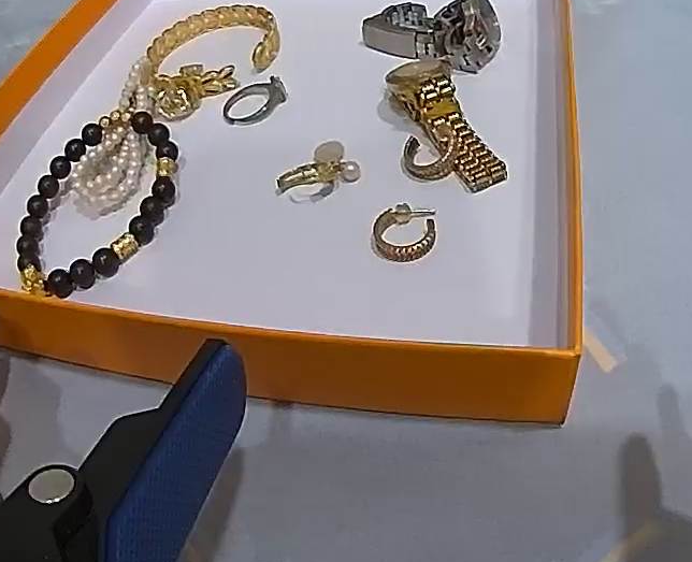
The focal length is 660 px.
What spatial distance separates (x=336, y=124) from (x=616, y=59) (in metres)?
0.108

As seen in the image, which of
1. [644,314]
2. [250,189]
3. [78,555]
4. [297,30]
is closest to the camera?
[78,555]

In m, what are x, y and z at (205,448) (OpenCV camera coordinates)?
(-0.022, 0.026, 0.100)

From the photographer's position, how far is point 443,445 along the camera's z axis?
14.7 centimetres

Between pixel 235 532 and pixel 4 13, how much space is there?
34.6 centimetres

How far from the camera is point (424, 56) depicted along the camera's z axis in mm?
241

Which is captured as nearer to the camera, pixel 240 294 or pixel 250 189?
pixel 240 294

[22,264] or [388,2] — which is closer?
[22,264]

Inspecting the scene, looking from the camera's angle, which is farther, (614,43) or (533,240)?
(614,43)

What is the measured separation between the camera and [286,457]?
0.152 m

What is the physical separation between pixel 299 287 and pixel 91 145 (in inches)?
3.88

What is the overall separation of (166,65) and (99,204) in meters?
0.086

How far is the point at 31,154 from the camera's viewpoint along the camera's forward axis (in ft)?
0.799

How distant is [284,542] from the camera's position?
139mm

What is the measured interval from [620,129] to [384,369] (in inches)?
4.90

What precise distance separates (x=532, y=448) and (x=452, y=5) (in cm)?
17.4

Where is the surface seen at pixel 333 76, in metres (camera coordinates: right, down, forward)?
(-0.006, -0.076, 0.244)

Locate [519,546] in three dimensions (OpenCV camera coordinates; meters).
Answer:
(0.033, 0.057, 0.129)

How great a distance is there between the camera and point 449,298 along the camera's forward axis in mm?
172

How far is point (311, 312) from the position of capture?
17.8cm

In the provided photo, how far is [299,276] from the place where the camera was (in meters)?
0.186

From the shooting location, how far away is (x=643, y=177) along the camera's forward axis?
18.7cm

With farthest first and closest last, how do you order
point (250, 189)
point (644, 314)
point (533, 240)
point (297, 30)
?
point (297, 30), point (250, 189), point (533, 240), point (644, 314)
